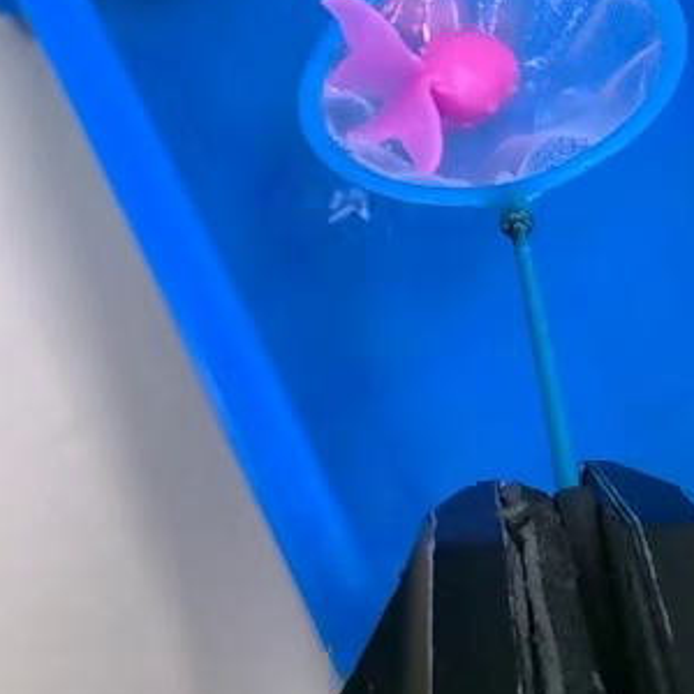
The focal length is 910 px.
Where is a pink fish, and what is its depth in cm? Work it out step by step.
Location: (459, 84)
Edge pixels: (334, 70), (495, 114)
Size in pixels = √((495 − 334)² + (114 − 70)²) = 167 px
Actual size ≈ 3.2 cm
Distance = focal length × actual size ÷ size in pixels = 910 × 3.2 ÷ 167 = 17.4 cm
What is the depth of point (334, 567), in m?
0.118
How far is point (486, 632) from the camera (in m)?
0.064
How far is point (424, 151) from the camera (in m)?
0.172
